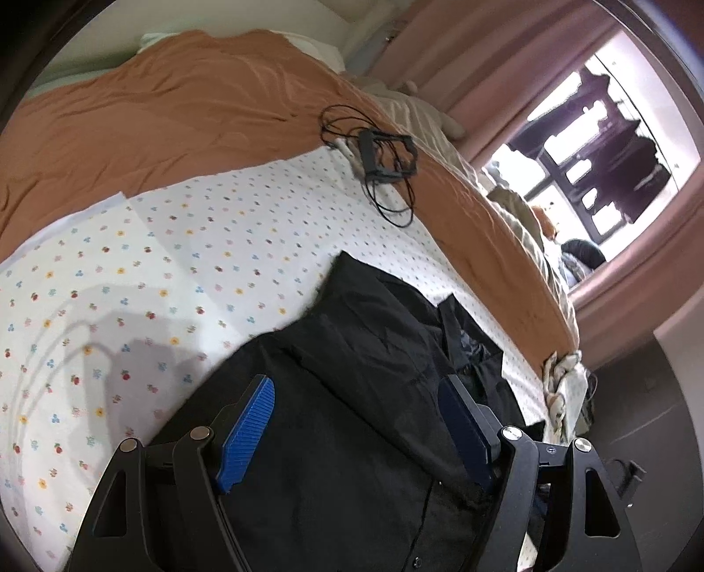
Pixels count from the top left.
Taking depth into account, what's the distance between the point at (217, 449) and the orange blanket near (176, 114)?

510 mm

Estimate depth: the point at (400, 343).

311 mm

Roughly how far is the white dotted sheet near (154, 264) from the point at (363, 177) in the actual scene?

457 mm

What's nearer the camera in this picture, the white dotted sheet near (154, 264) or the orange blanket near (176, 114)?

The white dotted sheet

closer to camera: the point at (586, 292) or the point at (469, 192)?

The point at (469, 192)

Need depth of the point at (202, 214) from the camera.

260 mm

